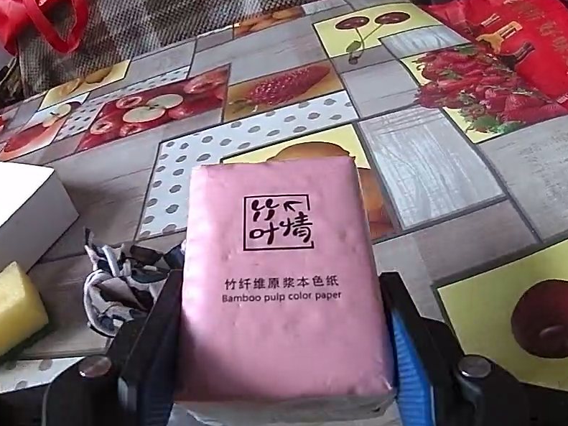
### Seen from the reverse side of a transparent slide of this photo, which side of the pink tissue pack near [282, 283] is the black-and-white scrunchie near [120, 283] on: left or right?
right

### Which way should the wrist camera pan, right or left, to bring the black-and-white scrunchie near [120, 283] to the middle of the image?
left

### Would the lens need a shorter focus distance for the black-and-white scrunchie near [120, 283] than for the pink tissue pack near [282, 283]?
no

